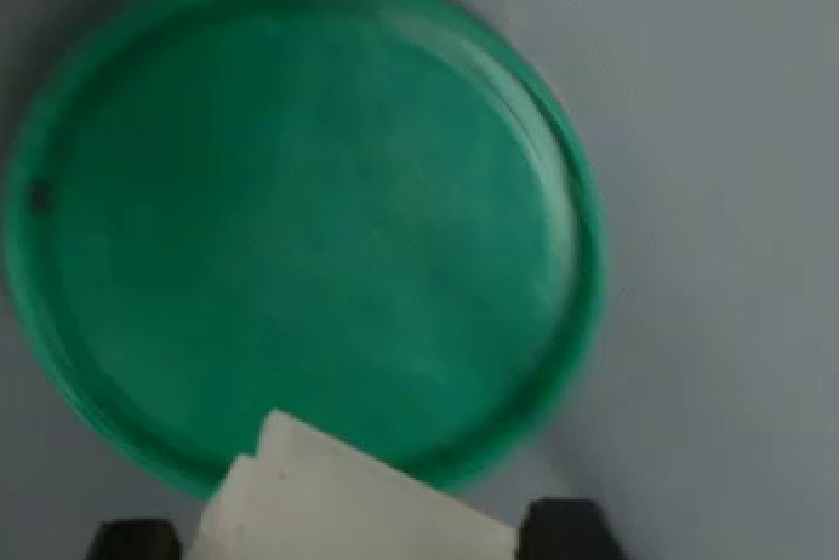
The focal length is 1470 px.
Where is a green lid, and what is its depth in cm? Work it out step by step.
Location: (297, 192)
Edge pixels: (2, 232), (596, 214)
Apparent span = √((596 - 2)² + (232 - 214)²) = 594 px
Actual span ≈ 8.9 cm
Distance = focal length · actual span / apparent span = 1470 · 8.9 / 594 = 22.0 cm
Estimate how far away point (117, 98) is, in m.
0.214
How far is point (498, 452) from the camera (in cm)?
23.3
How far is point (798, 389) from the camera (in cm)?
23.1
